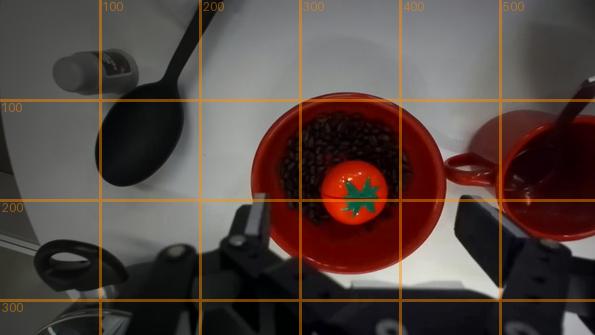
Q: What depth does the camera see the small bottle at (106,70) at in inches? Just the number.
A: 12.4
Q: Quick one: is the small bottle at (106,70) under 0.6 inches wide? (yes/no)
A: no
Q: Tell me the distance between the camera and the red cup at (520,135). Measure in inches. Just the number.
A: 9.4
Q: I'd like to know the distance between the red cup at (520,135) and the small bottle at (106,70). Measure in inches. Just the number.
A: 13.7
